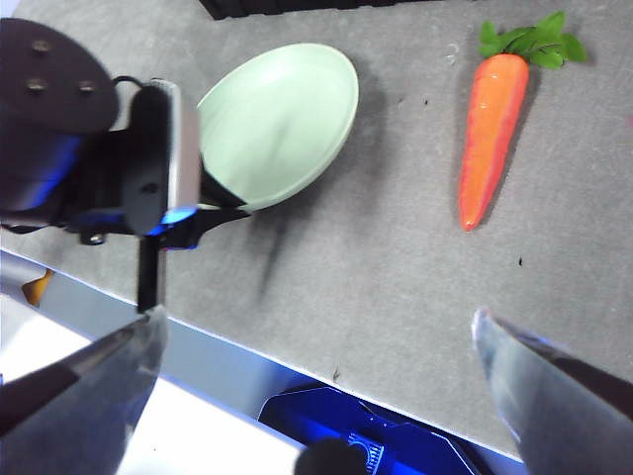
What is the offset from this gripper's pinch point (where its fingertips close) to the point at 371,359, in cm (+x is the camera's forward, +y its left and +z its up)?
(21.3, -3.7, -7.0)

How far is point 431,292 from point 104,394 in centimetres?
28.1

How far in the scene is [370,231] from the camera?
15.05 inches

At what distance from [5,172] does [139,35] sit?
1.626ft

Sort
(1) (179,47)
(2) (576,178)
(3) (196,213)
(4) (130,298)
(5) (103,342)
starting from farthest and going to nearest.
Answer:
1. (1) (179,47)
2. (4) (130,298)
3. (2) (576,178)
4. (3) (196,213)
5. (5) (103,342)

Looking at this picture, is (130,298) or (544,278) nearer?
(544,278)

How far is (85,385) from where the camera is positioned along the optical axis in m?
0.091

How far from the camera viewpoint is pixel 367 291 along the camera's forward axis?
1.199ft

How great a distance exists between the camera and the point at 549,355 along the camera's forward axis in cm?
10.3

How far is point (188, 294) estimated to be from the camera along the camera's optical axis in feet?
1.417

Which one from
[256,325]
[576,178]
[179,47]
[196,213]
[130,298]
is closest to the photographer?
[196,213]

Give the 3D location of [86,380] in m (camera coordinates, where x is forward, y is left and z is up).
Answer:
(0.091, 0.048, -0.029)

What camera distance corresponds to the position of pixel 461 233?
35.2cm

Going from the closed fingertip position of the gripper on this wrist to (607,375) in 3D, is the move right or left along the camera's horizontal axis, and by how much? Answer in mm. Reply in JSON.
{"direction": "right", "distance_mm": 60}

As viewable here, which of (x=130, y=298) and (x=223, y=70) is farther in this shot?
(x=223, y=70)

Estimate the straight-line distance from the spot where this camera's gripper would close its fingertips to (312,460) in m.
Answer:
0.047

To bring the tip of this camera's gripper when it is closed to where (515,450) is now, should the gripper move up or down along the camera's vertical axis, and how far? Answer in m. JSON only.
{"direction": "down", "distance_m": 0.114}

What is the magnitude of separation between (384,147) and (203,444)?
301 millimetres

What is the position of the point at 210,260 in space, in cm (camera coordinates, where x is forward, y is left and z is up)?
(43.5, 11.2, -2.4)

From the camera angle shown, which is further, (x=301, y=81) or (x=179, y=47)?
(x=179, y=47)

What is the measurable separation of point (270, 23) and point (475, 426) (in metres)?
0.458

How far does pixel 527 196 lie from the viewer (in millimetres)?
341

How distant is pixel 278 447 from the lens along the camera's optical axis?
0.354 m

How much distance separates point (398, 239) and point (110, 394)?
29.3 cm

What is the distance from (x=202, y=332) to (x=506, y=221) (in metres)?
0.282

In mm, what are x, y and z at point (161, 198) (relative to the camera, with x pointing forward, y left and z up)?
(229, 83, 19)

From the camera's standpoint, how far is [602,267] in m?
0.306
